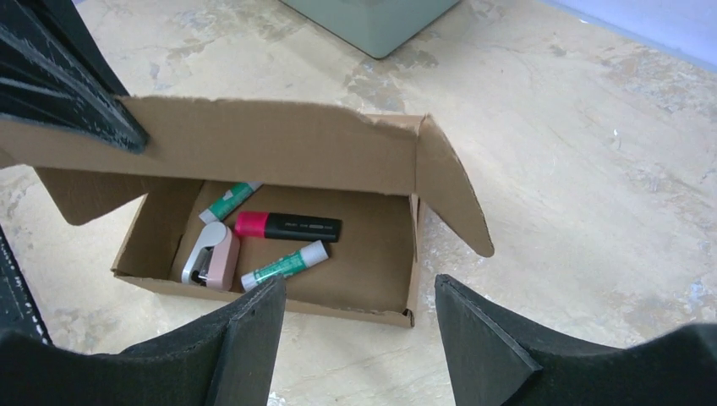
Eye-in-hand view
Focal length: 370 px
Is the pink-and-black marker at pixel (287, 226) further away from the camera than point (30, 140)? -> Yes.
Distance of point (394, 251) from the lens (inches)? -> About 14.0 in.
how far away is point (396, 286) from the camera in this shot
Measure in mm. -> About 337 mm.
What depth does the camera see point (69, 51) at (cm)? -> About 15.7 cm.
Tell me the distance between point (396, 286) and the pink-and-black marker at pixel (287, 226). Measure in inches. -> About 4.7 in.
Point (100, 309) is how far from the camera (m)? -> About 0.366 m.
